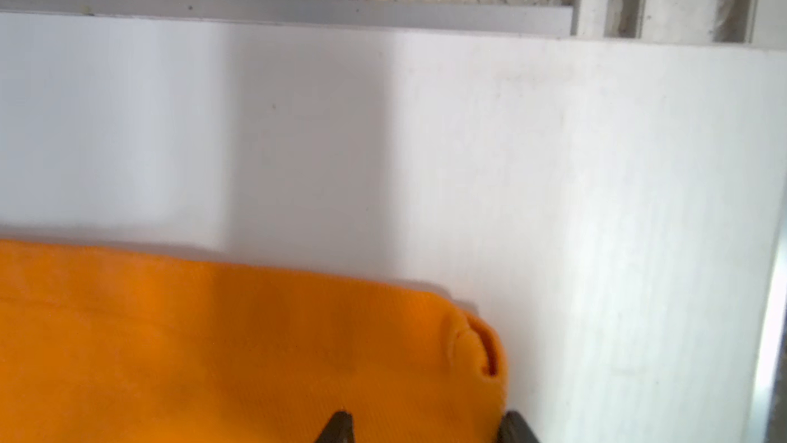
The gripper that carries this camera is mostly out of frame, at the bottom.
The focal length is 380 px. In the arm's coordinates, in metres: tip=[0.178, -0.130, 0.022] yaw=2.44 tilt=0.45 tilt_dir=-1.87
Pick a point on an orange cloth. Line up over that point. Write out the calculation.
Orange cloth: at (115, 394)
Spot straight below the gripper: (433, 390)
Error right in the image ≈ -0.103 m
Error up in the image ≈ -0.006 m
Image right, in the arm's axes = (cos(yaw), sin(yaw)) = (cos(2.44), sin(2.44)) = (-0.764, 0.645)
Image up, in the arm's axes = (-sin(yaw), cos(yaw)) = (-0.645, -0.764)
Move = error right × image right + error up × image up = -0.103 × (-0.764, 0.645) + (-0.006) × (-0.645, -0.764) = (0.083, -0.062) m
Target = tip + move = (0.178, -0.130) + (0.083, -0.062) = (0.261, -0.192) m
Distance to move = √(0.083² + (-0.062)²) = 0.104 m
Lined up already (within 0.02 m)? 0.104 ≥ 0.02, so no
